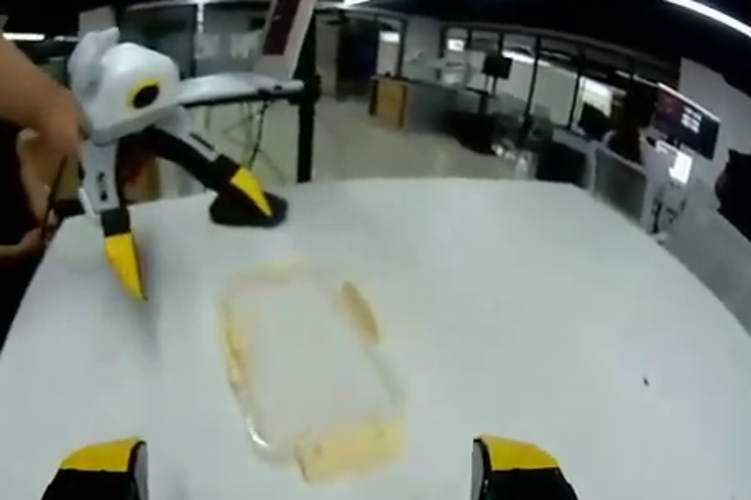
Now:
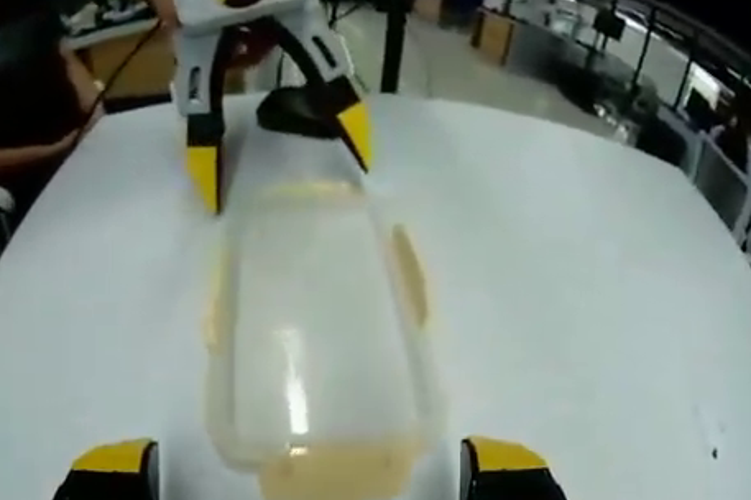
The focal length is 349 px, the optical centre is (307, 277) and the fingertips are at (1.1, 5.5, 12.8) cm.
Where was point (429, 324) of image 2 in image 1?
[383, 343]
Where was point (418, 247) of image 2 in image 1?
[362, 295]
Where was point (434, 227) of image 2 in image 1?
[376, 280]
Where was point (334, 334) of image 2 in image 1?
[317, 361]
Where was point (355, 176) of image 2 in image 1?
[300, 253]
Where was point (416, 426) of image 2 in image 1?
[392, 408]
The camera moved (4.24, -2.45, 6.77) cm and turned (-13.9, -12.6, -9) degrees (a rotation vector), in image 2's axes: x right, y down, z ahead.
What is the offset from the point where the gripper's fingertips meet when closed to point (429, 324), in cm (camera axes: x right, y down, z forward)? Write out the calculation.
Match in image 1: (383, 343)
Lens distortion: small
Corrected for the turn = (383, 343) rotated by (13.9, 12.6, 9) degrees = (461, 277)
Shift in y = 277 - 324 = -47 px
Pixels from centre = 277 - 277 = 0 px
Depth = (focal length * move down - pixels from centre * move ahead) / shift = (349 * (-2.45) - 0 * 6.77) / (-47) = (-855.05 - 0) / (-47) = -855.05 / (-47) = 18.2 cm
Right of the camera ~ 6.7 cm
Down from the camera ~ 2.6 cm
From the fingertips = (right, down, depth) - fingertips = (6.7, 2.6, 18.2) - (1.1, 5.5, 12.8) = (5.6, -2.9, 5.4) cm
Is that point where the fingertips would close? no
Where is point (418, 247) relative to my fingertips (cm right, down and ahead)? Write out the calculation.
Match in image 1: (362, 295)
Lens distortion: too large to triangulate
Estimated depth ~ 22.5 cm
Right of the camera ~ 7.4 cm
Down from the camera ~ -2.0 cm
From the fingertips = (right, down, depth) - fingertips = (7.4, -2.0, 22.5) - (1.1, 5.5, 12.8) = (6.3, -7.5, 9.7) cm
Is that point where the fingertips would close? no
